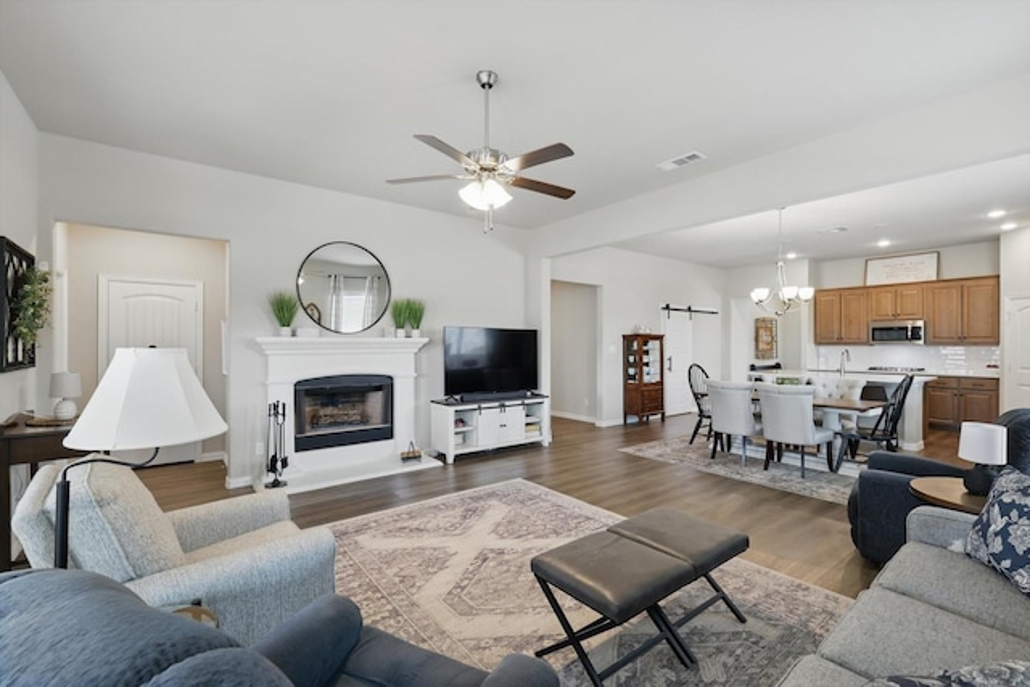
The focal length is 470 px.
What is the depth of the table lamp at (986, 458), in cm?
225.2
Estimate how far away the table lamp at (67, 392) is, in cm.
322.7
